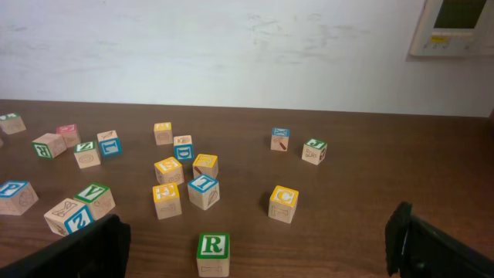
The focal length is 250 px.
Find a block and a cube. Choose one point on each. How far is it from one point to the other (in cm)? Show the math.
Block: at (18, 194), depth ≈ 30.9 cm
Cube: at (283, 199), depth ≈ 30.5 cm
Gap across the image ≈ 33.0 cm
Depth gap = 30.9 − 30.5 = 0.4 cm
Straight-line distance = √(gap across the image² + depth gap²) = √(33.0² + 0.4²) = 33.0 cm
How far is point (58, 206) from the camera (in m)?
0.288
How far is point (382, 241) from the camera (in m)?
0.291
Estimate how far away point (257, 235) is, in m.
0.294
